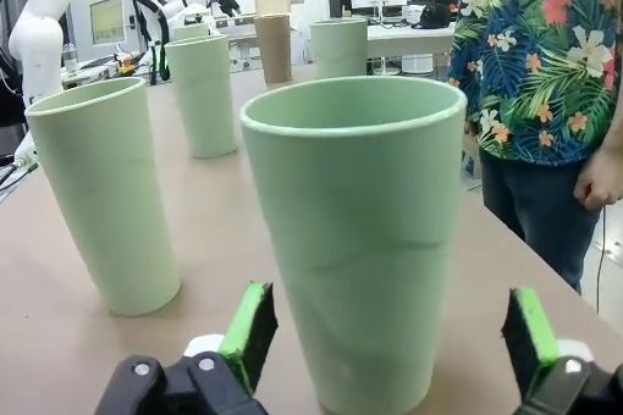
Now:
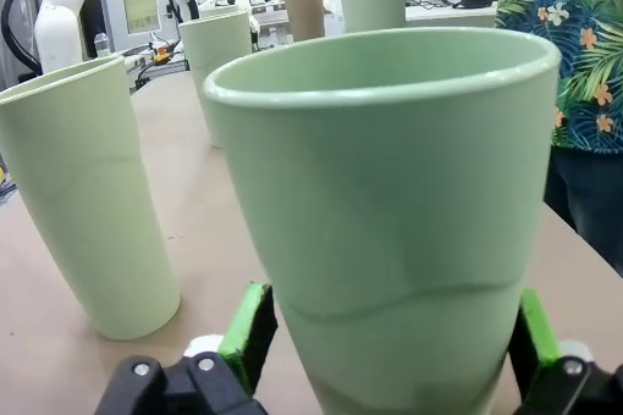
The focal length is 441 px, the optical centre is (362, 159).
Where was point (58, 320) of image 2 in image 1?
[67, 306]
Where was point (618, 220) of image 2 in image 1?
[562, 227]
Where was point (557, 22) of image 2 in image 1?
[505, 48]
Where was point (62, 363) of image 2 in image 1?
[78, 341]
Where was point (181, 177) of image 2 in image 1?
[166, 184]
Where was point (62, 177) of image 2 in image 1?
[95, 177]
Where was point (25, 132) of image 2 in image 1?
[65, 139]
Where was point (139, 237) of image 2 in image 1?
[152, 229]
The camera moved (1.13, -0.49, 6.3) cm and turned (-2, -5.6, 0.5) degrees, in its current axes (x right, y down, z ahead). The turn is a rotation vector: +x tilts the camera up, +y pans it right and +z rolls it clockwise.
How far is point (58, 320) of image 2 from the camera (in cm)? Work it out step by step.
Same point in image 1: (67, 306)
Lens distortion: too large to triangulate
Depth by eye ≈ 24.9 cm
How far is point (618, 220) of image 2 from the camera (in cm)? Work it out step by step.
Same point in image 1: (562, 227)
Lens distortion: too large to triangulate
Depth by eye ≈ 63.2 cm
